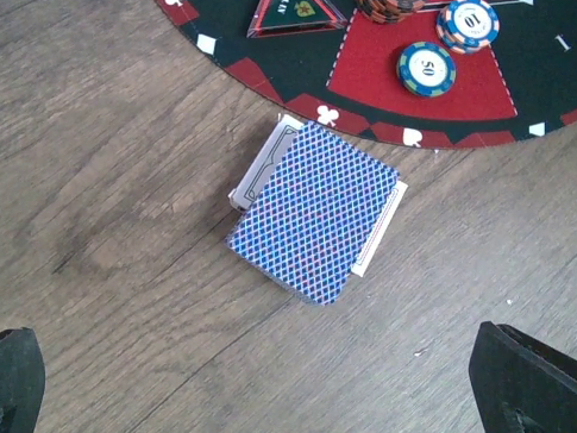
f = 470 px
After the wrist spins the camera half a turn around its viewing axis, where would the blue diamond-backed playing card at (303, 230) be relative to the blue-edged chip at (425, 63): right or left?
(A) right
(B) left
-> A
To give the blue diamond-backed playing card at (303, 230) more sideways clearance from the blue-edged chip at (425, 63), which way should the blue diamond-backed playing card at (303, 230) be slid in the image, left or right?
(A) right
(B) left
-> B
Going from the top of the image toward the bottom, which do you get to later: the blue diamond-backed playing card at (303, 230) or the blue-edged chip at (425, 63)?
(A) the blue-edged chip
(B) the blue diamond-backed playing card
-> B
